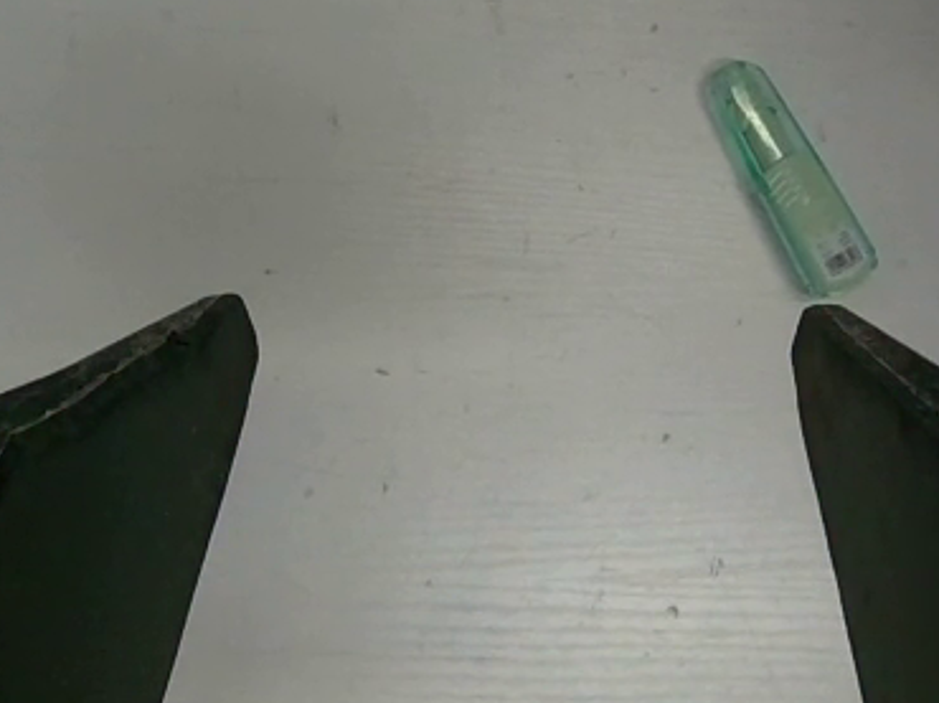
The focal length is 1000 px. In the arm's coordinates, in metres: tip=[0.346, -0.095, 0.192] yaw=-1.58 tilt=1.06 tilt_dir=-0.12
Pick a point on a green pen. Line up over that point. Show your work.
Green pen: at (831, 252)
Where the gripper would land: (433, 351)
Gap right in the picture ≈ 0.129 m
Gap up in the picture ≈ 0.033 m
Picture right, in the arm's axes = (cos(yaw), sin(yaw)) = (cos(-1.58), sin(-1.58)) = (-0.009, -1.000)
Picture up, in the arm's axes = (-sin(yaw), cos(yaw)) = (1.000, -0.009)
Move = gap right × picture right + gap up × picture up = 0.129 × (-0.009, -1.000) + 0.033 × (1.000, -0.009) = (0.032, -0.129) m
Goal = tip + move = (0.346, -0.095) + (0.032, -0.129) = (0.378, -0.224) m
Distance to move = √(0.032² + (-0.129)²) = 0.133 m
Lined up before moving (within 0.02 m)? 0.133 ≥ 0.02, so no
